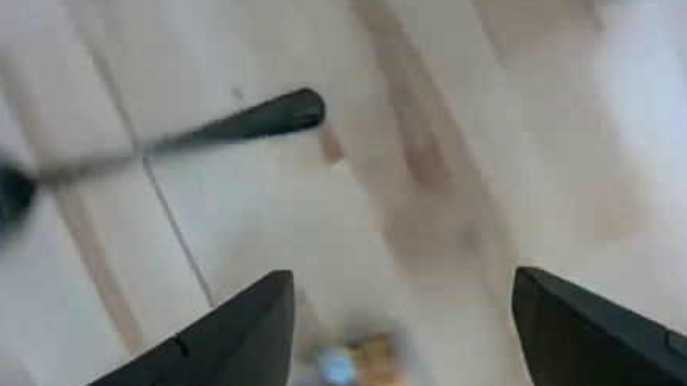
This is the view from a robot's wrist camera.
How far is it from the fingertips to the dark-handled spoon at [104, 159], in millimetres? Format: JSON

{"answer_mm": 186}

